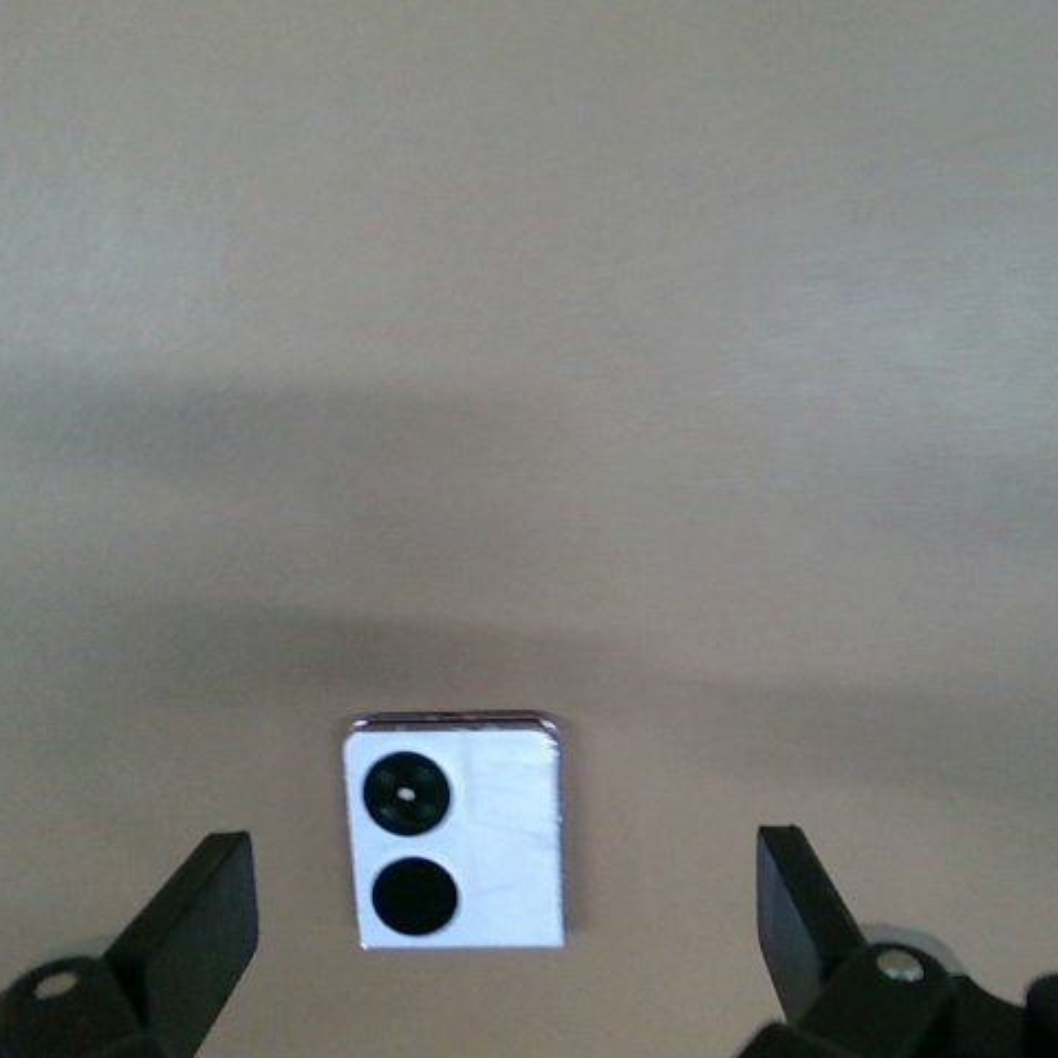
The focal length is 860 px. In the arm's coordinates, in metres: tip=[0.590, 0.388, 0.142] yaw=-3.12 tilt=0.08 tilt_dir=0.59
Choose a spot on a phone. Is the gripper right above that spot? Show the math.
Phone: pixel (452, 792)
Spot straight below the gripper: (554, 641)
Error right in the image ≈ -0.034 m
Error up in the image ≈ -0.048 m
Image right, in the arm's axes = (cos(yaw), sin(yaw)) = (cos(-3.12), sin(-3.12)) = (-1.000, -0.022)
Image up, in the arm's axes = (-sin(yaw), cos(yaw)) = (0.022, -1.000)
Move = error right × image right + error up × image up = -0.034 × (-1.000, -0.022) + (-0.048) × (0.022, -1.000) = (0.033, 0.049) m
Goal = tip + move = (0.590, 0.388) + (0.033, 0.049) = (0.623, 0.437) m
Length of the move = √(0.033² + 0.049²) = 0.059 m
Lined up (within 0.02 m)? 0.059 ≥ 0.02, so no
